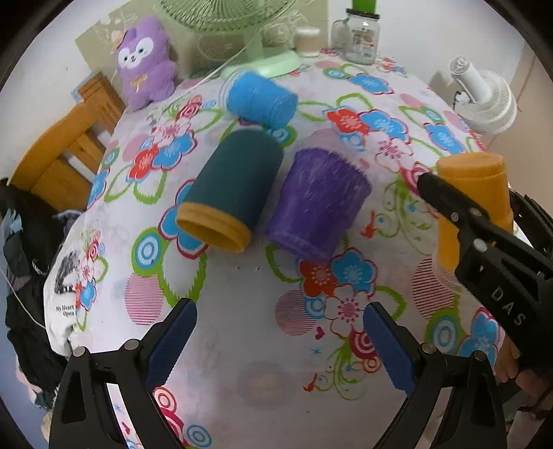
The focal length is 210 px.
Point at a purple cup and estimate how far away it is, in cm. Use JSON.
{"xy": [323, 192], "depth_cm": 13.7}
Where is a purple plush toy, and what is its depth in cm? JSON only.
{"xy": [148, 81], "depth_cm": 28.5}
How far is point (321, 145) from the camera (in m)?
0.232
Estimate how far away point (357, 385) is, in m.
0.139
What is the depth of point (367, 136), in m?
0.234
